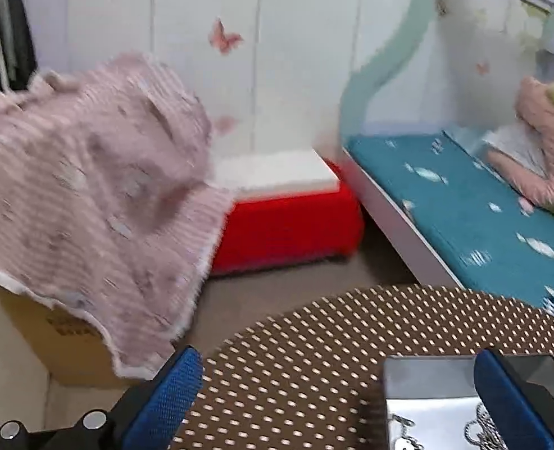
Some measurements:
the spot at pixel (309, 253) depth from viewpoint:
134.5 cm.
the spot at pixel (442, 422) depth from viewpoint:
21.8 cm.
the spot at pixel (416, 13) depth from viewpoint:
117.5 cm.
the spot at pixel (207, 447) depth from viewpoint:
21.7 cm.
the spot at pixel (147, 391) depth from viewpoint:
8.4 cm.
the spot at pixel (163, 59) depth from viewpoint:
114.9 cm.
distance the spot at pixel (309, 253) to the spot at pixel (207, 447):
114.5 cm.
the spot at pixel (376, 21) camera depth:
120.1 cm.
